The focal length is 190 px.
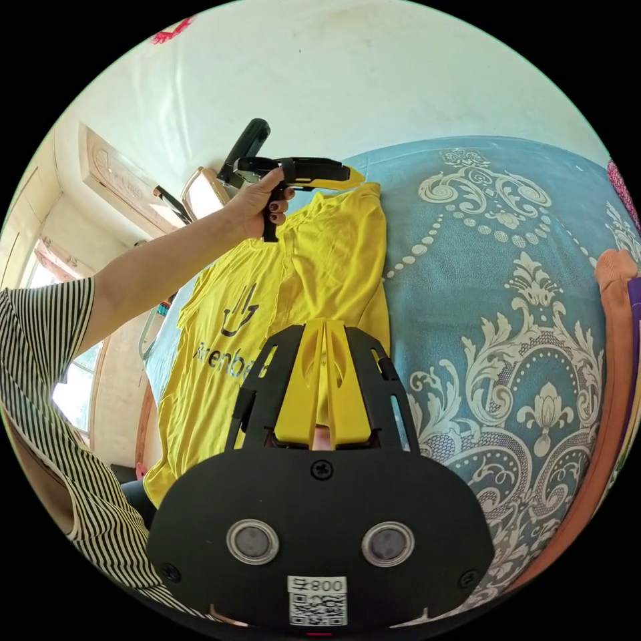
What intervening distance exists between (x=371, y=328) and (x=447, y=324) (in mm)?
86

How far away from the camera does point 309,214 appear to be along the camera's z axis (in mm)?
435

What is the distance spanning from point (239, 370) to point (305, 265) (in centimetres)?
23.8

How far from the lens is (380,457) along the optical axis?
0.155ft

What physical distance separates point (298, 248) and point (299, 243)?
0.72 inches

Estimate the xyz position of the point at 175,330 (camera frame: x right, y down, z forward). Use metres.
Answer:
(-0.697, 0.021, 0.726)

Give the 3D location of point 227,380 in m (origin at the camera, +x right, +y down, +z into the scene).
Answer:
(-0.189, 0.109, 0.333)

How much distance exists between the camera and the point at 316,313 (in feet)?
0.91

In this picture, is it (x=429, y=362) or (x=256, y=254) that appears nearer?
(x=429, y=362)

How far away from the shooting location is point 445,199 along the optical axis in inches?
9.56

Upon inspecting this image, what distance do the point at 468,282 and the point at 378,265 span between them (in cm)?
12.1

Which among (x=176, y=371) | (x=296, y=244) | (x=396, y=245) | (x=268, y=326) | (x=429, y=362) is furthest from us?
(x=176, y=371)

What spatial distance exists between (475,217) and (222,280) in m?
0.69

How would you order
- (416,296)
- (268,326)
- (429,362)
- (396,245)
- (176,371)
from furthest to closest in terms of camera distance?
1. (176,371)
2. (268,326)
3. (396,245)
4. (416,296)
5. (429,362)

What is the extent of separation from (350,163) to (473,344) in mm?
655

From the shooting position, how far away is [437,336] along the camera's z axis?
17.8 cm

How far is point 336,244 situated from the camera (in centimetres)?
32.2

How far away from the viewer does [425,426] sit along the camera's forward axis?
0.481 ft

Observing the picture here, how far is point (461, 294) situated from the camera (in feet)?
0.59

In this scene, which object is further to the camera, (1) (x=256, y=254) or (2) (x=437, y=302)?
(1) (x=256, y=254)

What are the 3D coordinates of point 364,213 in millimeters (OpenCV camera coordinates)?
(80, -217, 320)

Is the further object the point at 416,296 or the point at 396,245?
the point at 396,245

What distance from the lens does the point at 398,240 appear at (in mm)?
261
